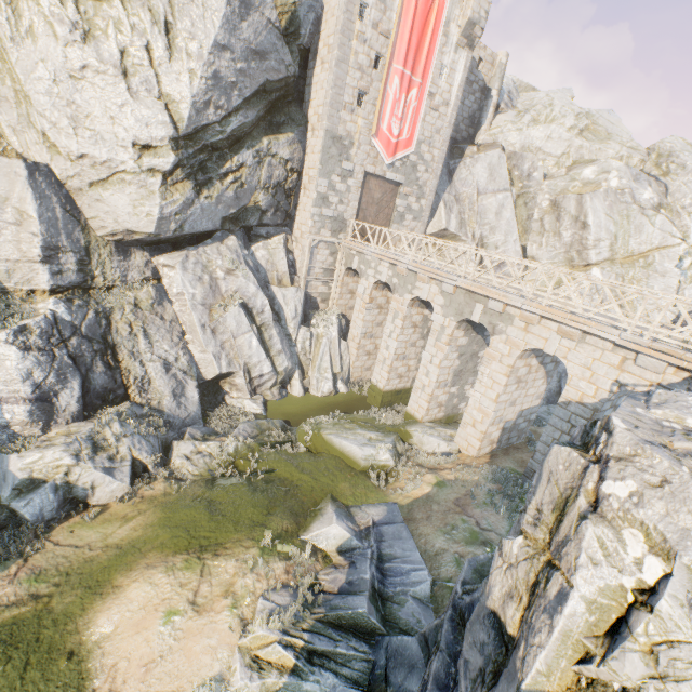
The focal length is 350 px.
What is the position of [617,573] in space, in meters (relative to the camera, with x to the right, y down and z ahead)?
(2.16, 1.81, 2.74)

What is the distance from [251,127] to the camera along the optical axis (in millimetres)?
17016

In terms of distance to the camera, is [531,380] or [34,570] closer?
[34,570]

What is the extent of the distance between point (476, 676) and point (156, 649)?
6.95m

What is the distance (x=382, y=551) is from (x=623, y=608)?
7982 millimetres

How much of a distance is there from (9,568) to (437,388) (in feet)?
50.5

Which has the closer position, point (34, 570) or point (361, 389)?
point (34, 570)

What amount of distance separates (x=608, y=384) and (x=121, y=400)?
1717 cm

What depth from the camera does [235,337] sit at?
17.1 m

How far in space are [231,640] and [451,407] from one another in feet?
43.4

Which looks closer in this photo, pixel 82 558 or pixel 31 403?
pixel 82 558

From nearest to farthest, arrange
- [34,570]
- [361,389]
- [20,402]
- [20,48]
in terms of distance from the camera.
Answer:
[34,570] < [20,402] < [20,48] < [361,389]

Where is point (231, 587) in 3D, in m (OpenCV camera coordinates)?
(-2.77, 5.87, 8.40)

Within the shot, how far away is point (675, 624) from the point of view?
2357 millimetres

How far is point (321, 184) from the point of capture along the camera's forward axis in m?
19.0

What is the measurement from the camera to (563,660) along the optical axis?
113 inches

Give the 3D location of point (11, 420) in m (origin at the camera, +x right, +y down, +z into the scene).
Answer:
(-10.70, 2.37, 11.06)

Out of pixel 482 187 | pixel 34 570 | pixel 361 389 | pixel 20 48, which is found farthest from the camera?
pixel 482 187

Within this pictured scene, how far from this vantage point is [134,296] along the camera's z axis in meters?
15.2

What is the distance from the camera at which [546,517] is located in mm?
3926

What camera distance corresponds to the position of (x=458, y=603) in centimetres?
611

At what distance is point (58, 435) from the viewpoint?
37.9 feet

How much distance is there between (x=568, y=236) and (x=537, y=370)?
1686 cm
